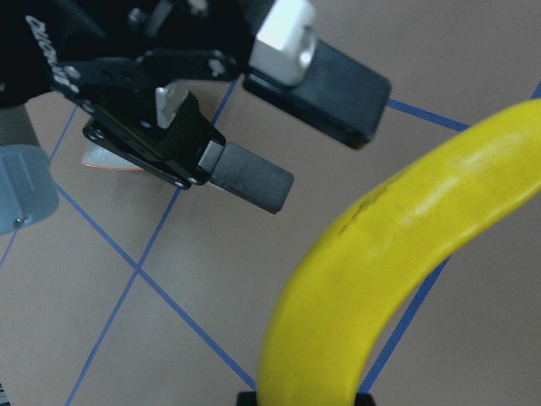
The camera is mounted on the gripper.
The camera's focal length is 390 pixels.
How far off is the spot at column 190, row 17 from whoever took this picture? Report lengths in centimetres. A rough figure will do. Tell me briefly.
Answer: Its depth is about 10 cm.
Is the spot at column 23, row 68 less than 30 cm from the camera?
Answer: yes
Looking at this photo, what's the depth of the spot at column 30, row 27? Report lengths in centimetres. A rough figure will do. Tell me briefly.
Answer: 13 cm or so.
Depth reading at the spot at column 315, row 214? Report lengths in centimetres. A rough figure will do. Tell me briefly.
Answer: It's roughly 51 cm from the lens.
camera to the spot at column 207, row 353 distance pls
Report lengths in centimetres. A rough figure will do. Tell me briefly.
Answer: Approximately 55 cm.
